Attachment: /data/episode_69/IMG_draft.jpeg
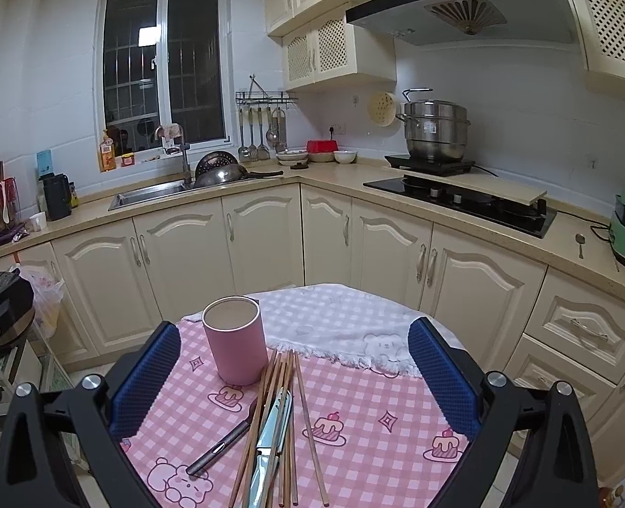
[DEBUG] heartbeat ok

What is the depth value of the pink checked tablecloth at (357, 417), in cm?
32.1 centimeters
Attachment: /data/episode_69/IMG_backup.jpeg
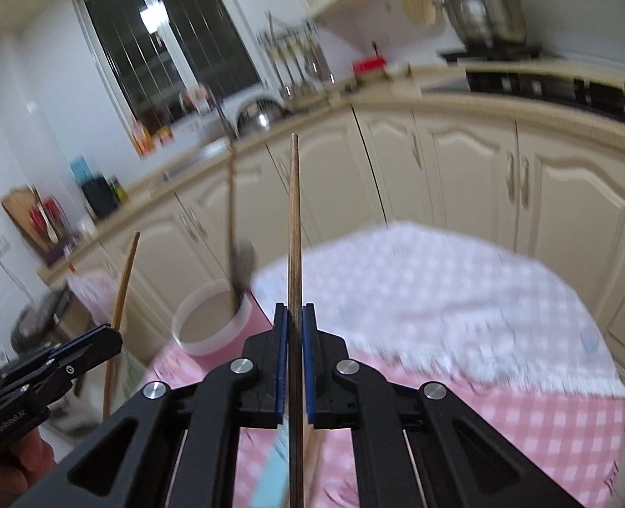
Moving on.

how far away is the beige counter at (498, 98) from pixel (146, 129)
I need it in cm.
172.0 centimeters
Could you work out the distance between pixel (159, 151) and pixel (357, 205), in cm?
119.9 centimeters
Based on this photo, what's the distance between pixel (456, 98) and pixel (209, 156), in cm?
101.3 centimeters
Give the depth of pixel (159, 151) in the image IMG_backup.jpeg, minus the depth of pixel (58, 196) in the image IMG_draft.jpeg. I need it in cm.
47.7 centimeters
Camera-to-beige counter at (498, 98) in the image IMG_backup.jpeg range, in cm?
51.9 centimeters
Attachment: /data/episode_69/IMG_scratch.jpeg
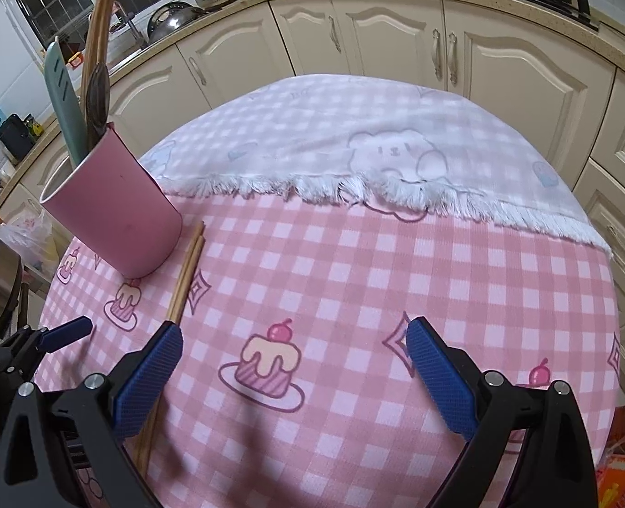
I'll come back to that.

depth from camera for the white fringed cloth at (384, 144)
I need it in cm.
21.1 centimeters
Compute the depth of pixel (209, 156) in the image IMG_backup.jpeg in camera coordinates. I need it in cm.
114.7 centimeters
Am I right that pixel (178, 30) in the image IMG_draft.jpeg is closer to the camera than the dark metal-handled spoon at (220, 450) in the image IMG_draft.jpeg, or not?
no
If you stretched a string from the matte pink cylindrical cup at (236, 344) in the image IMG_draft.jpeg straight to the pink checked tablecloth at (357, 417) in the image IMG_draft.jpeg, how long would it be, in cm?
18.5 centimeters
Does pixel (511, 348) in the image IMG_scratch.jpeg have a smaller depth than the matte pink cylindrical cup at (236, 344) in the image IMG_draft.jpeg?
yes
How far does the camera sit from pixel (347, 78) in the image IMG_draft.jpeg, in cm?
135.9 centimeters
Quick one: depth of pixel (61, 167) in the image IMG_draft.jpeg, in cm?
109.7 centimeters
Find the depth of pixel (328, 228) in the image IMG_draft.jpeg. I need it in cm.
135.1 centimeters
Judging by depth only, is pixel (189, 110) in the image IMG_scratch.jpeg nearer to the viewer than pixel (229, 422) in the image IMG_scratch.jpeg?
no
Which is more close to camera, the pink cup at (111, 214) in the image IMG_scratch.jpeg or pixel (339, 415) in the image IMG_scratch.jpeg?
pixel (339, 415) in the image IMG_scratch.jpeg
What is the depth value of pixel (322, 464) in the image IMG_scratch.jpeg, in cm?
11.4 centimeters
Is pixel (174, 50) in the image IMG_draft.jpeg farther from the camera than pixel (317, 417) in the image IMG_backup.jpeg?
yes
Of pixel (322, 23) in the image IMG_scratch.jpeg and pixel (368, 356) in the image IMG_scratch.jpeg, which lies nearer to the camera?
pixel (368, 356) in the image IMG_scratch.jpeg
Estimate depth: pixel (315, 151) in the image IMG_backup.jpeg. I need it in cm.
118.0 centimeters
